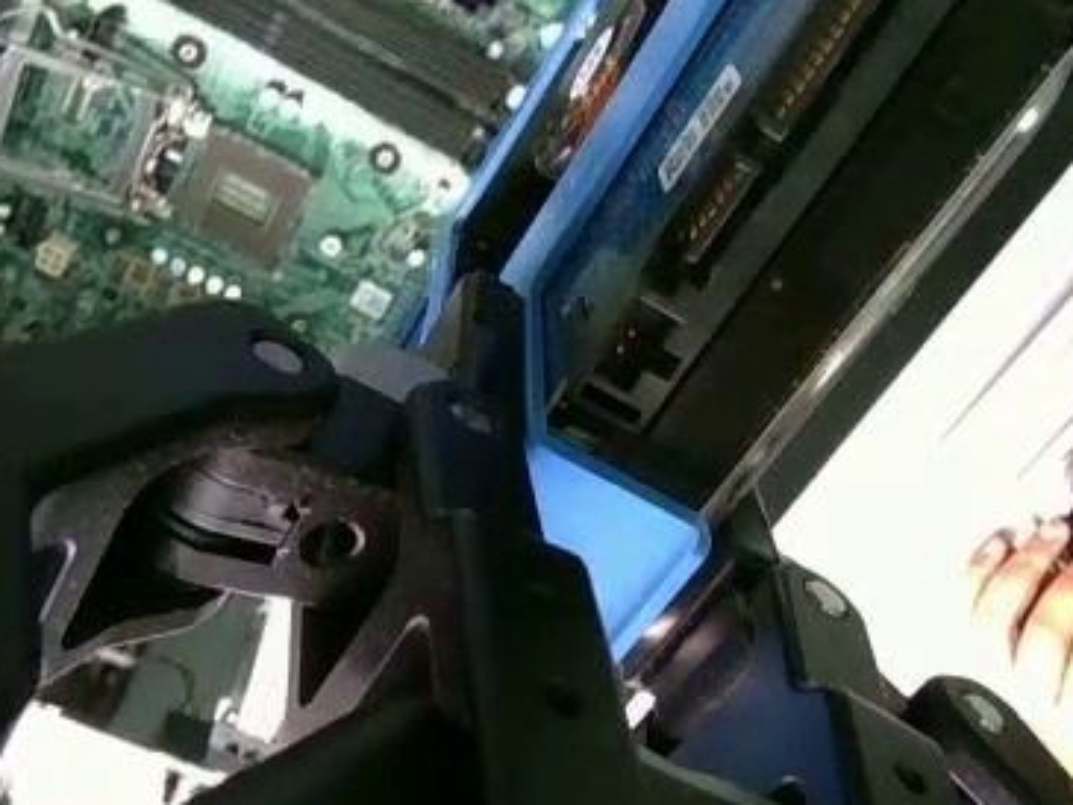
[INFO] the square chip near 242,198 grip opening: 4.0 cm
